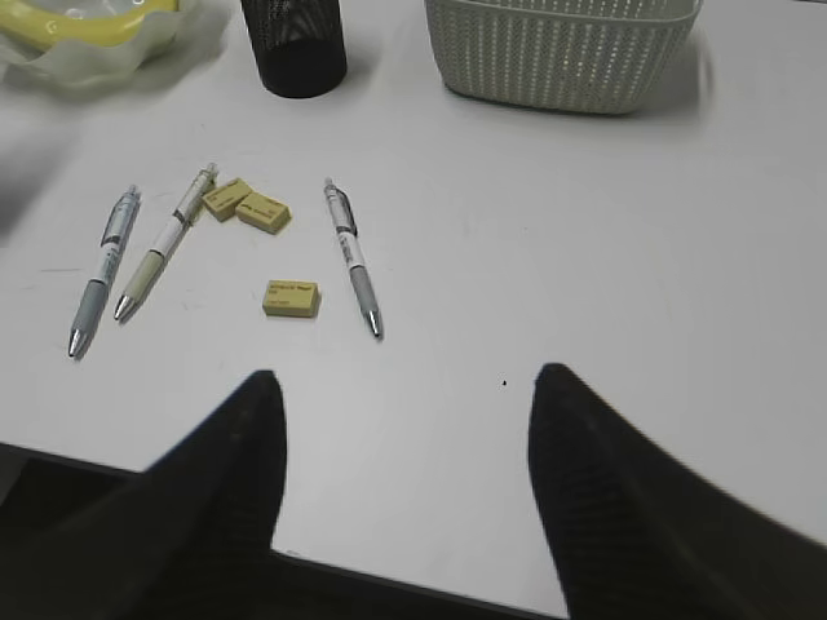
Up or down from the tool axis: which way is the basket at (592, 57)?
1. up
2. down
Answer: 1
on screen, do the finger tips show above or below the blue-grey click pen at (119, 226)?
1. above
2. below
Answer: 2
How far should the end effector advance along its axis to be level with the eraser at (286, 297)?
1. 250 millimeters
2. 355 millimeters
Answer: 1
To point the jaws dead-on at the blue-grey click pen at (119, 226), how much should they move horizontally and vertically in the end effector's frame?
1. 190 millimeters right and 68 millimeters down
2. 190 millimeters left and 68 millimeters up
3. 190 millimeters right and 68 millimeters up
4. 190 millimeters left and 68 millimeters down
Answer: 4
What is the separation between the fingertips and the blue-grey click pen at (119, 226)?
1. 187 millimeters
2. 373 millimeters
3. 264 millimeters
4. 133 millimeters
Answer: 2
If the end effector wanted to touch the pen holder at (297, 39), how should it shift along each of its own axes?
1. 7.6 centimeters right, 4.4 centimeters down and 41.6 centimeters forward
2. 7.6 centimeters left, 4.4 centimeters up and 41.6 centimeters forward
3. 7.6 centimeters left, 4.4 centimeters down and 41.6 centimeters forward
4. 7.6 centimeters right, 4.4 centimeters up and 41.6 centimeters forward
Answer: 2
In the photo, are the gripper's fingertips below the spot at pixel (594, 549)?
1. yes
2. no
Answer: 2
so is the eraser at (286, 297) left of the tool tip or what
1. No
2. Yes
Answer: 2
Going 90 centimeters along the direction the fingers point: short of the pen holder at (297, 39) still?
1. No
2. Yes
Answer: 1
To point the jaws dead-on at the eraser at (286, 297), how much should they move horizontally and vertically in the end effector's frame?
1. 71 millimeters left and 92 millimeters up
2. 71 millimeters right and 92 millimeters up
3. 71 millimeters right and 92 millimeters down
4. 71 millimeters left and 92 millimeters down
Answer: 4
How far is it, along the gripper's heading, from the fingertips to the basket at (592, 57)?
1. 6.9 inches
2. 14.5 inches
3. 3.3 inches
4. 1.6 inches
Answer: 2
